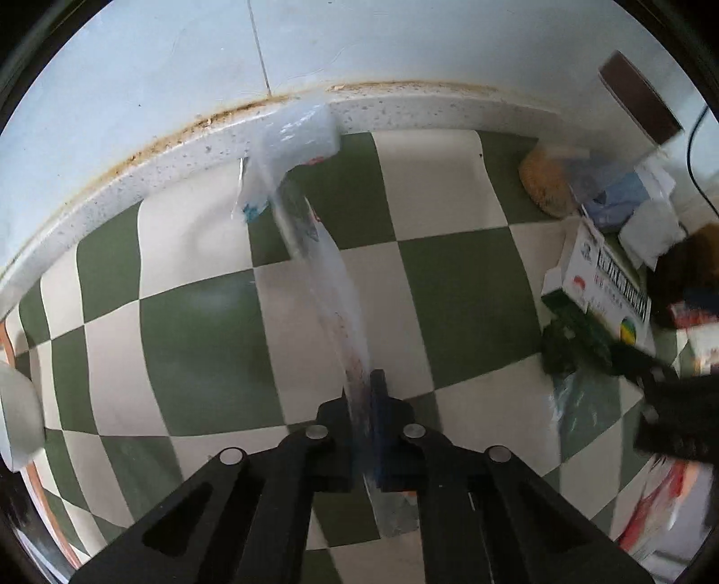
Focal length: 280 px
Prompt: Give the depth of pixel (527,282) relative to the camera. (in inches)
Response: 6.4

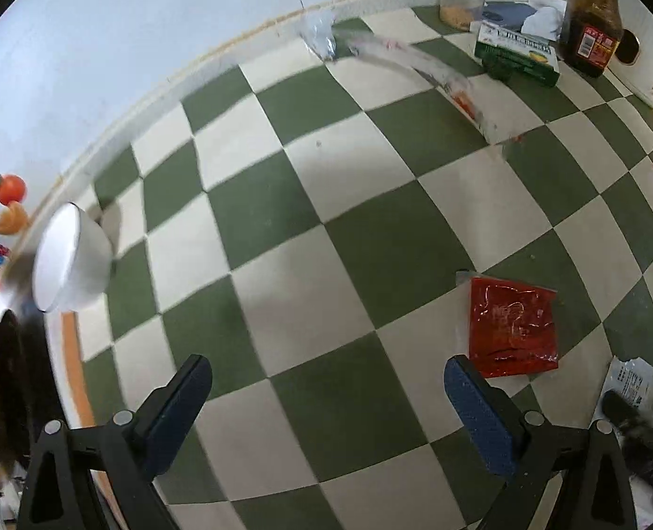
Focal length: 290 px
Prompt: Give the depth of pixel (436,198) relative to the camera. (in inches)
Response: 7.9

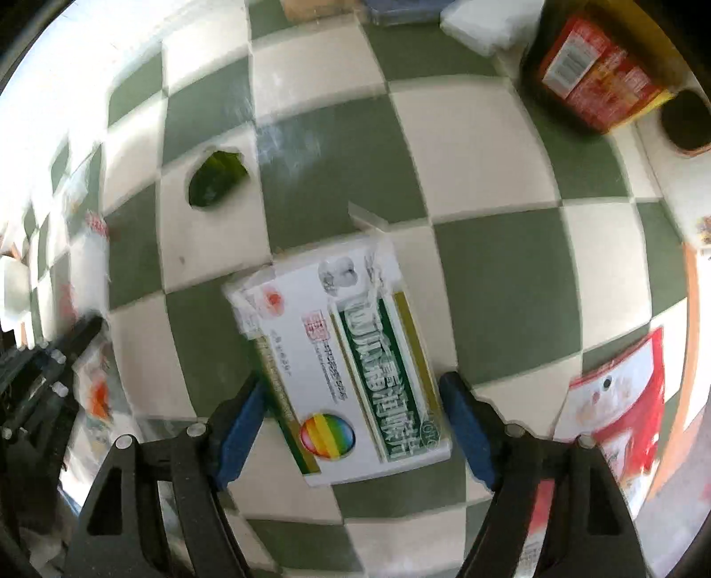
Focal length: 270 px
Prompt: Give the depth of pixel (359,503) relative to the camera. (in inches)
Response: 4.6

